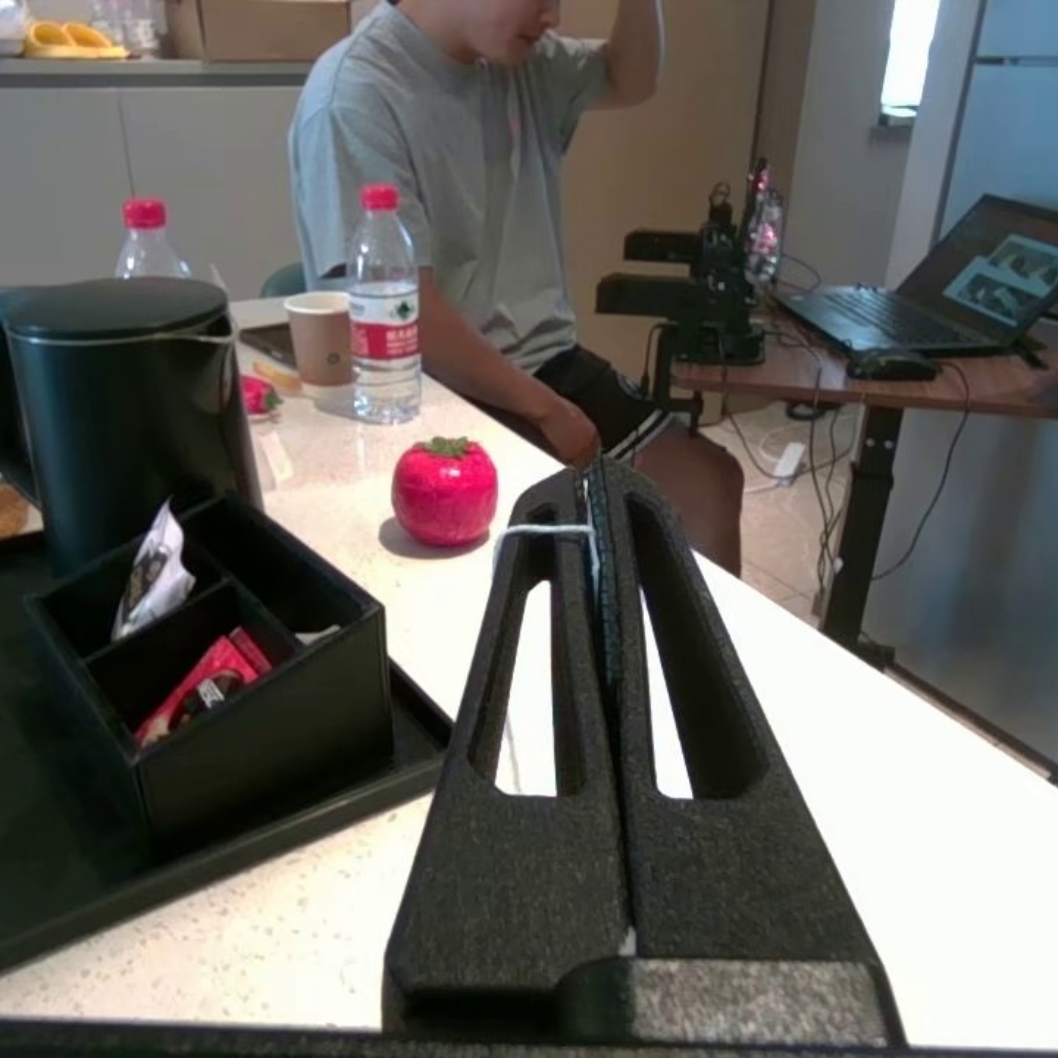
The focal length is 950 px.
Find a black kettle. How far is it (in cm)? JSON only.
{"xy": [105, 369], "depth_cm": 49.6}
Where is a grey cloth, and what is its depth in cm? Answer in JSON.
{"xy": [451, 130], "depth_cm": 129.4}
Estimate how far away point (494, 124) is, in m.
1.36
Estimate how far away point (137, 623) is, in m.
0.47
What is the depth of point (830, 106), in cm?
328.6
